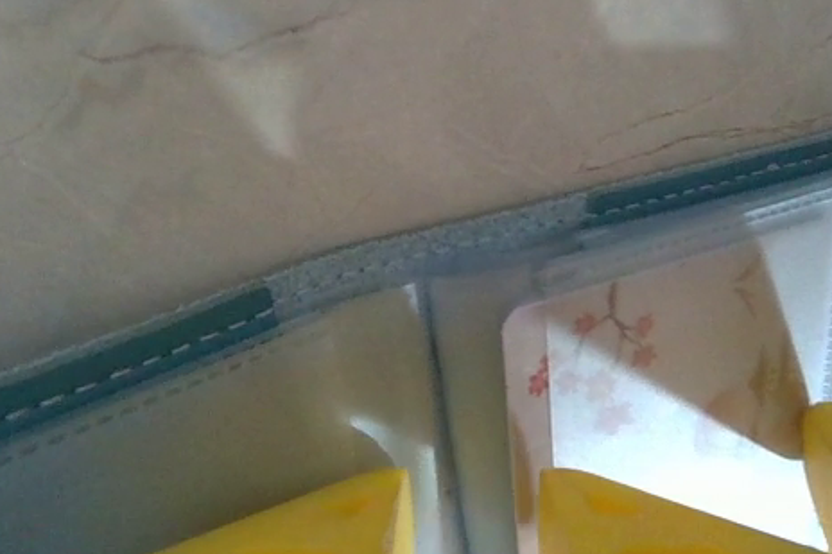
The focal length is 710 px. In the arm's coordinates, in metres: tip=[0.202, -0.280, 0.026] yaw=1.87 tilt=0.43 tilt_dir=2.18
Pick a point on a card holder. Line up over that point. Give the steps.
Card holder: at (341, 366)
Where the gripper would land: (470, 498)
Error right in the image ≈ -0.016 m
Error up in the image ≈ 0.021 m
Image right, in the arm's axes = (cos(yaw), sin(yaw)) = (cos(1.87), sin(1.87)) = (-0.295, 0.956)
Image up, in the arm's axes = (-sin(yaw), cos(yaw)) = (-0.956, -0.295)
Move = error right · image right + error up · image up = -0.016 · (-0.295, 0.956) + 0.021 · (-0.956, -0.295) = (-0.015, -0.021) m
Goal = tip + move = (0.202, -0.280) + (-0.015, -0.021) = (0.187, -0.301) m
Length of the move = √((-0.015)² + (-0.021)²) = 0.026 m
Lined up to begin with (within 0.02 m)? 0.026 ≥ 0.02, so no
